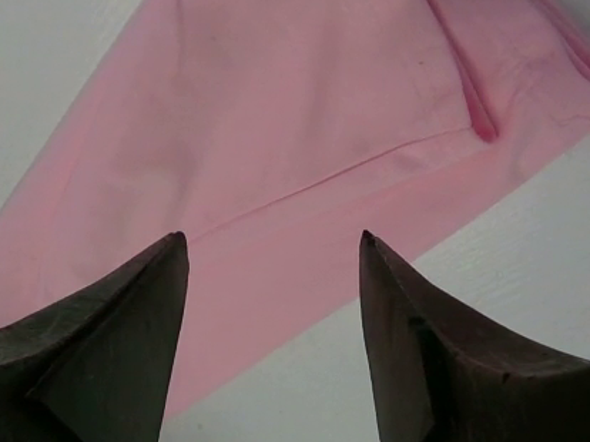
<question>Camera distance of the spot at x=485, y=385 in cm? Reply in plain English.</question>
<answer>Seen from the camera, the spot at x=485, y=385 lies at a depth of 5.3cm.</answer>
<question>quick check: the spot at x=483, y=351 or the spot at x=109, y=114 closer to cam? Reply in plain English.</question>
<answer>Of the spot at x=483, y=351 and the spot at x=109, y=114, nearest the camera position is the spot at x=483, y=351.</answer>
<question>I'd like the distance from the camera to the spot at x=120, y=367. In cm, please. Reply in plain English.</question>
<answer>The camera is separated from the spot at x=120, y=367 by 9.4cm.</answer>
